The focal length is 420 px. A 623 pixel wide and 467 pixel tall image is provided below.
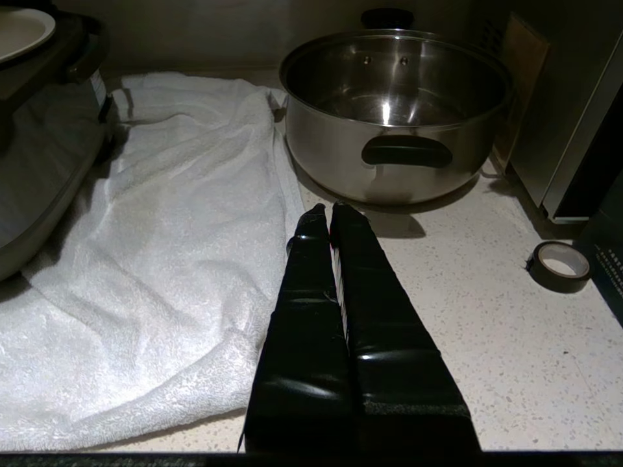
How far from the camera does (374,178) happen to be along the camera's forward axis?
41.4 centimetres

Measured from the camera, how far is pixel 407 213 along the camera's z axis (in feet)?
1.48

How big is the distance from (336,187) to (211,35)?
34.5cm

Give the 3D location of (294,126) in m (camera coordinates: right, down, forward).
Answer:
(-0.018, -0.114, 0.450)

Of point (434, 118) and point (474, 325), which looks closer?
point (474, 325)

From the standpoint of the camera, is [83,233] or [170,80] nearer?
[83,233]

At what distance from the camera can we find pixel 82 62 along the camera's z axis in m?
0.39

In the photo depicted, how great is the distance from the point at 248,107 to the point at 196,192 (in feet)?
0.48

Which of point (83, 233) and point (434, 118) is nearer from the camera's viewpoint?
point (83, 233)

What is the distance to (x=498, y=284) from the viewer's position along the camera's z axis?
0.39 meters

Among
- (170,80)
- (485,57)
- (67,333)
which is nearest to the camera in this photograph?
(67,333)

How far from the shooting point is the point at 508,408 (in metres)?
0.30

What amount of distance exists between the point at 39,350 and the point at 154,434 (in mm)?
122

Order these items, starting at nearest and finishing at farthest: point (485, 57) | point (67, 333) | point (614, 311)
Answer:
point (67, 333) < point (614, 311) < point (485, 57)

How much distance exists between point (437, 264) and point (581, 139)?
160mm

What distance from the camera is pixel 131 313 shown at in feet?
1.13

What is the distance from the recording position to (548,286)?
0.38 m

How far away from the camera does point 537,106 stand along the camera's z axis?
1.383 feet

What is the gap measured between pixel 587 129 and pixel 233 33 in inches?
18.90

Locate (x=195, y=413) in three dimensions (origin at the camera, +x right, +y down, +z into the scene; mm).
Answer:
(-77, 119, 276)

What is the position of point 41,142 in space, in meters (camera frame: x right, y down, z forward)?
(-0.229, -0.077, 0.350)

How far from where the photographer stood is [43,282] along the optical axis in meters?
0.35

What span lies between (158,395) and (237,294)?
10.3 cm
